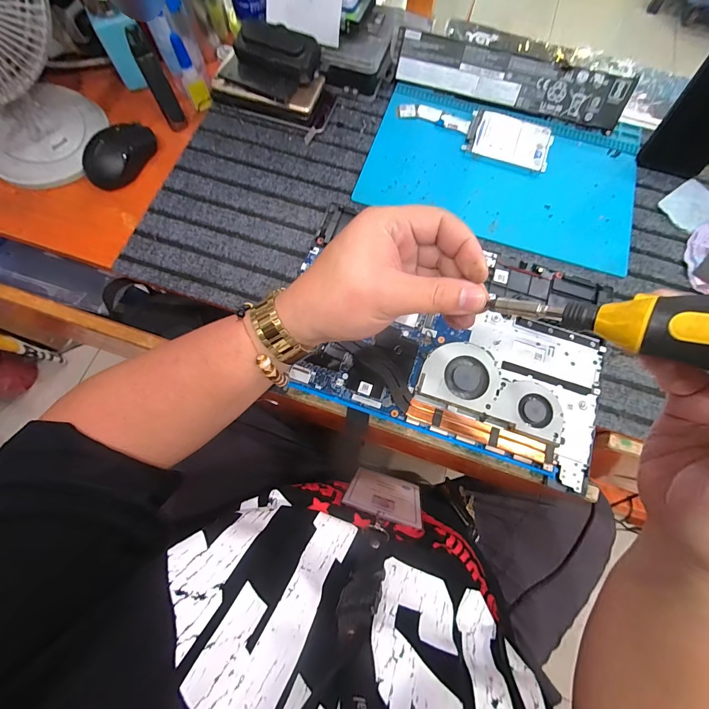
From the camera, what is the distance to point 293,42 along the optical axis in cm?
43.7

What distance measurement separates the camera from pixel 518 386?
1.173 feet

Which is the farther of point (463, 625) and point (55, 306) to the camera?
point (55, 306)

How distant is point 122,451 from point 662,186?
696mm

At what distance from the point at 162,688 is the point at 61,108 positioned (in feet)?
2.037

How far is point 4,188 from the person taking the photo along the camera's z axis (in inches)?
17.49

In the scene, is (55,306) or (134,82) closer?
(55,306)

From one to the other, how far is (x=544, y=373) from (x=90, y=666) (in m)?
0.420

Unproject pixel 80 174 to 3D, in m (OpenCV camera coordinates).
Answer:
(-0.358, -0.236, 0.449)

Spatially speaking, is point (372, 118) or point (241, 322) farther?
point (372, 118)

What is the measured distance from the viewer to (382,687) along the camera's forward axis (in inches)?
9.17

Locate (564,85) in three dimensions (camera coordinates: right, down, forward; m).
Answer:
(0.281, -0.361, 0.459)

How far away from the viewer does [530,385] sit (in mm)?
358

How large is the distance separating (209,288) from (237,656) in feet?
1.108

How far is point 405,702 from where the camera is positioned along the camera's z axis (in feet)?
0.733

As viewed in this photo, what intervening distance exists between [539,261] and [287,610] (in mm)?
439

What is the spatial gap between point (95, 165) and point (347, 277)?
16.49 inches

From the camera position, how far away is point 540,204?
443 mm

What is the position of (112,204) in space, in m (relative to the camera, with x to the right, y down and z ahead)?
(-0.308, -0.191, 0.437)

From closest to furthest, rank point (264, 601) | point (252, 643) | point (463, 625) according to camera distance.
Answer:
point (252, 643) → point (264, 601) → point (463, 625)

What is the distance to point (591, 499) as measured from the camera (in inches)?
13.50

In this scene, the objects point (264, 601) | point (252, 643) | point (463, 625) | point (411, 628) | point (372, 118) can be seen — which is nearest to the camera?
point (252, 643)

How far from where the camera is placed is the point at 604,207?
1.454 feet
